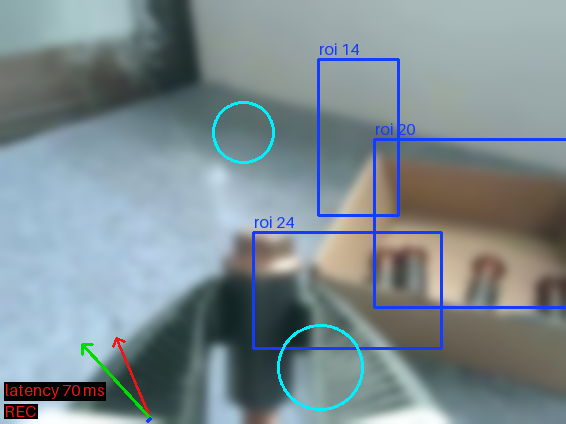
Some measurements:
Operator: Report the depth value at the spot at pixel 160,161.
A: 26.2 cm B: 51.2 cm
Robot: B
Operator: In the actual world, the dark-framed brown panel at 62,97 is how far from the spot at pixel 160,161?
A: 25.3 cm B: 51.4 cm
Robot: A
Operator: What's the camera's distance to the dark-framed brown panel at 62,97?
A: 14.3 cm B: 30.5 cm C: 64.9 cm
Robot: C
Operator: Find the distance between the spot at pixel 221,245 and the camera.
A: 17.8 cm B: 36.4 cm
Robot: B
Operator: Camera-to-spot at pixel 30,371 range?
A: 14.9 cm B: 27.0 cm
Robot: B
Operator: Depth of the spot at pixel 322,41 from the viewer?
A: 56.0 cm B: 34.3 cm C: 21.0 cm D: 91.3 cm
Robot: A
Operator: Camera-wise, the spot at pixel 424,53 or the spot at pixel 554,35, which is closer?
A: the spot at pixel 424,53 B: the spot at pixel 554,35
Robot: B
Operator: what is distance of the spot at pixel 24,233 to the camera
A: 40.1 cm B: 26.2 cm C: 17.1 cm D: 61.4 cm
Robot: A
